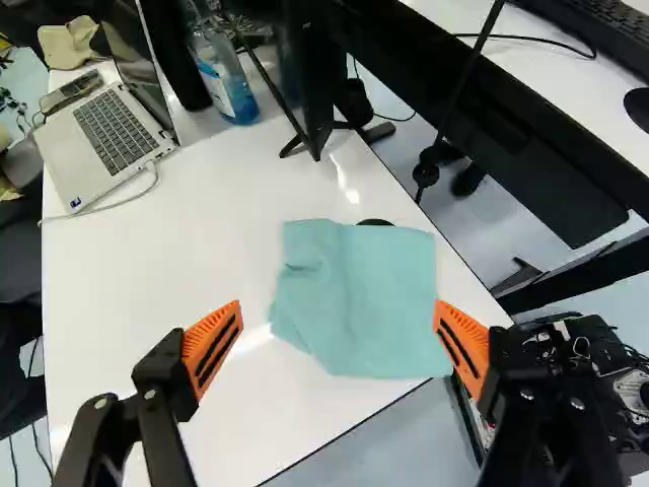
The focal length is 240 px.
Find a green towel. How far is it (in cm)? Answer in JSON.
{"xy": [355, 294], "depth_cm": 32.5}
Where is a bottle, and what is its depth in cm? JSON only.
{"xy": [217, 60], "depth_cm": 39.4}
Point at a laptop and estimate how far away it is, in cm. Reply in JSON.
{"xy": [102, 139], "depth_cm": 48.6}
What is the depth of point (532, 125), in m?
0.27
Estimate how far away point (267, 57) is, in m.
0.37
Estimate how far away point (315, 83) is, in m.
0.30
